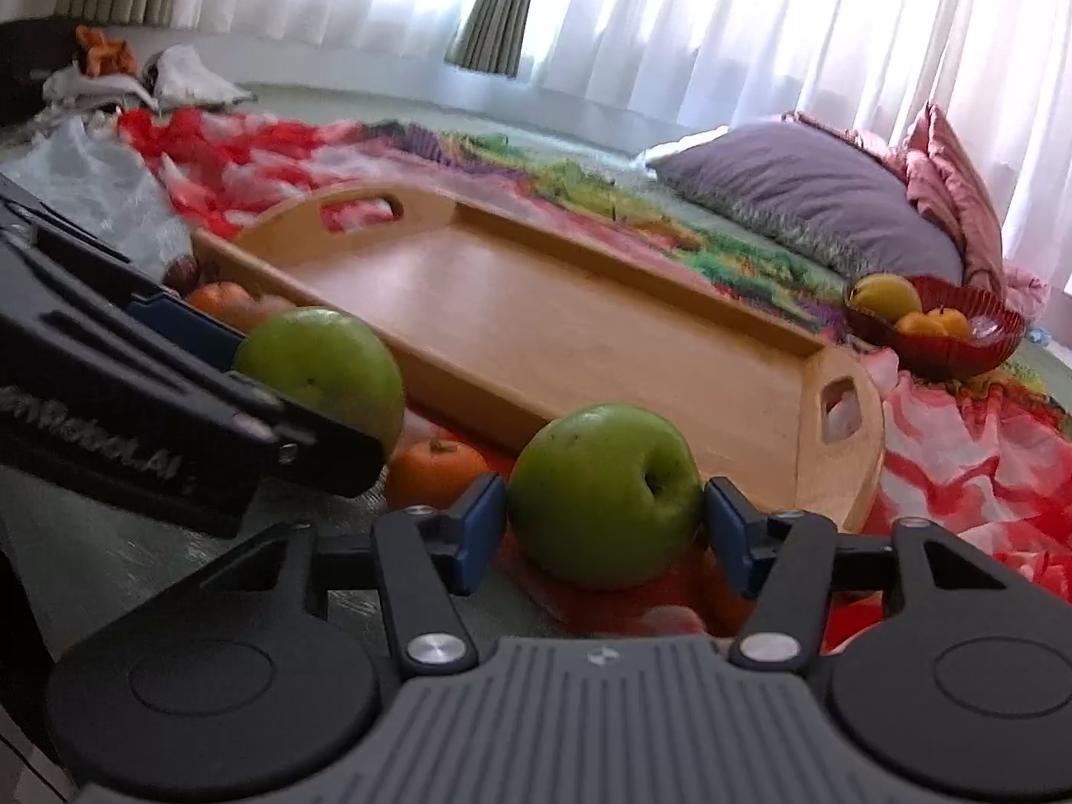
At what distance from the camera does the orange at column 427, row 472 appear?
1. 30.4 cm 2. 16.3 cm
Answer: 2. 16.3 cm
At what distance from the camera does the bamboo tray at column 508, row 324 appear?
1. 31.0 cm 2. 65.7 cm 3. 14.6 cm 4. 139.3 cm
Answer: 1. 31.0 cm
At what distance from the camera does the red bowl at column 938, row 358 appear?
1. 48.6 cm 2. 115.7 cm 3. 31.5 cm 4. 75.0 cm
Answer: 1. 48.6 cm
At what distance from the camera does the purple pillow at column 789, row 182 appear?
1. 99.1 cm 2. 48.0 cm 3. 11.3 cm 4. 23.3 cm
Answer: 1. 99.1 cm
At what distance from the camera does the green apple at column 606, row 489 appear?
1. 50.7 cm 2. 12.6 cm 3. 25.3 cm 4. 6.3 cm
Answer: 2. 12.6 cm
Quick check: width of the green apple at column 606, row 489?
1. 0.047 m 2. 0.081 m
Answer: 1. 0.047 m
